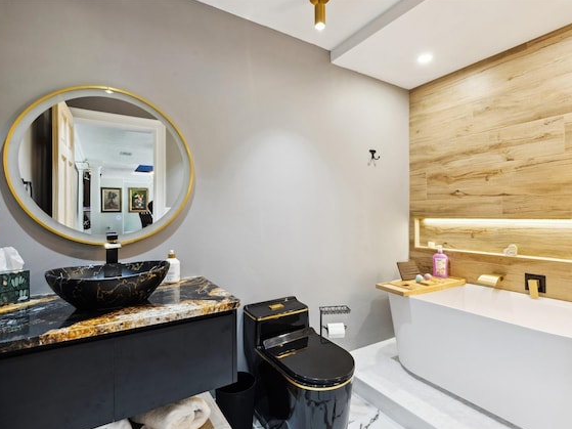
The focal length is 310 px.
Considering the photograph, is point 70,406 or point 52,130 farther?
point 52,130

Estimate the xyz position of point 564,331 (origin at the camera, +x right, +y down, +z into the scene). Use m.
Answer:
(1.85, 0.77, 1.94)

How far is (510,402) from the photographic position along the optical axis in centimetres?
174

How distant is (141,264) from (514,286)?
8.75ft

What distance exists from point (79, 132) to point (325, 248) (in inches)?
71.2

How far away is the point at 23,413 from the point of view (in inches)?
41.3

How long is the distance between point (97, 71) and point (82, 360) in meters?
1.46

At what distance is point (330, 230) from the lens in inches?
101

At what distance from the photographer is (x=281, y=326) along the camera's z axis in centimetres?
200

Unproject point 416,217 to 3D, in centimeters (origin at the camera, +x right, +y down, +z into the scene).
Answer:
(136, 3, 310)

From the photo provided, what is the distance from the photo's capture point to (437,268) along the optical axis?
2.76 m

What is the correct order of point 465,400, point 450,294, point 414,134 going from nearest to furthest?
point 465,400, point 450,294, point 414,134

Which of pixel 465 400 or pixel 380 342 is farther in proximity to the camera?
pixel 380 342

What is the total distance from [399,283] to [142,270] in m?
1.98

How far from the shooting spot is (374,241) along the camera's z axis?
284 centimetres

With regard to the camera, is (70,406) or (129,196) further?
(129,196)

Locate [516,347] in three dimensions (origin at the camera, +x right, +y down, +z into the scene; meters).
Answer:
(1.34, 0.77, 1.72)

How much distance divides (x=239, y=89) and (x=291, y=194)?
82 centimetres

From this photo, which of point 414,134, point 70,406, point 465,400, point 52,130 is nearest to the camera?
point 70,406

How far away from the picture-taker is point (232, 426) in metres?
1.77

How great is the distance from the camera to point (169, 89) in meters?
1.92

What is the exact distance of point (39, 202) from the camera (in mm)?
1589

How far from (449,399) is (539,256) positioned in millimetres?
1257
